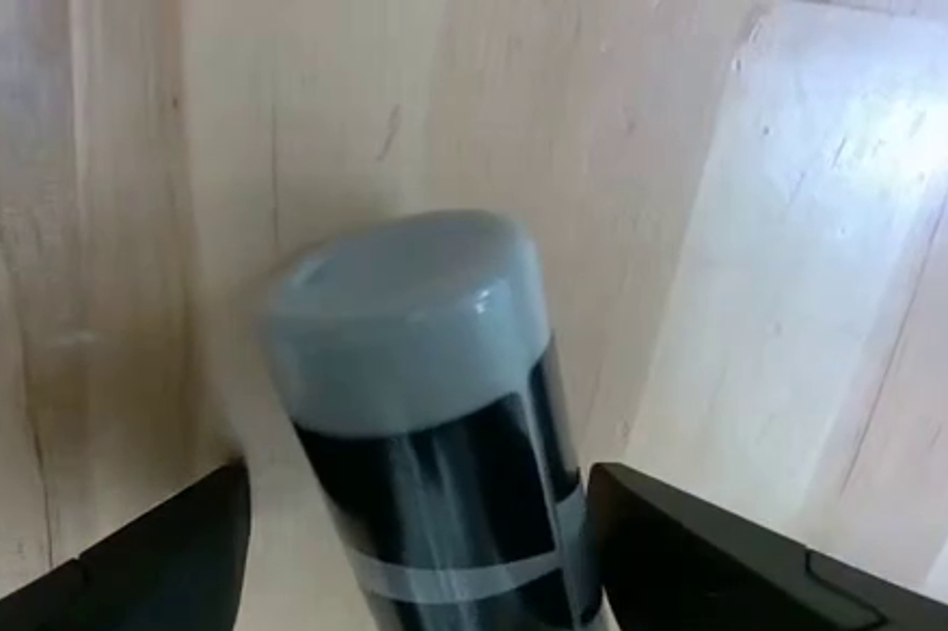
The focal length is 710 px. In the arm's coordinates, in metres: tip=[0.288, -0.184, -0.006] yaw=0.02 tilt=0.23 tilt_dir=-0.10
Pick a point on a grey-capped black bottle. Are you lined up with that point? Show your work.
Grey-capped black bottle: pixel (435, 519)
Where the gripper would land: (440, 506)
Gap right in the picture ≈ -0.009 m
Gap up in the picture ≈ 0.014 m
Picture right, in the arm's axes = (cos(yaw), sin(yaw)) = (cos(0.02), sin(0.02)) = (1.000, 0.020)
Picture up, in the arm's axes = (-sin(yaw), cos(yaw)) = (-0.020, 1.000)
Move = gap right × picture right + gap up × picture up = -0.009 × (1.000, 0.020) + 0.014 × (-0.020, 1.000) = (-0.009, 0.014) m
Target = tip + move = (0.288, -0.184) + (-0.009, 0.014) = (0.279, -0.170) m
Distance to move = √((-0.009)² + 0.014²) = 0.017 m
Lined up (within 0.02 m)? 0.017 < 0.02, so yes
